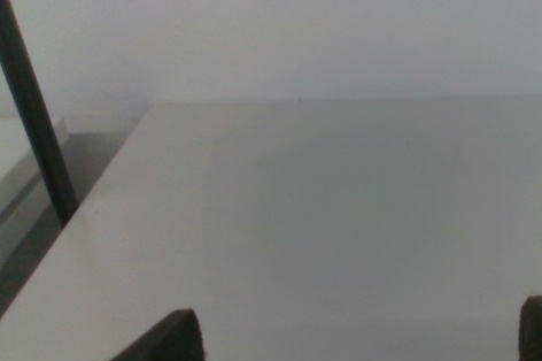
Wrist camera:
The Euclidean distance from the gripper fingertips to the dark pole is 37.3 cm.
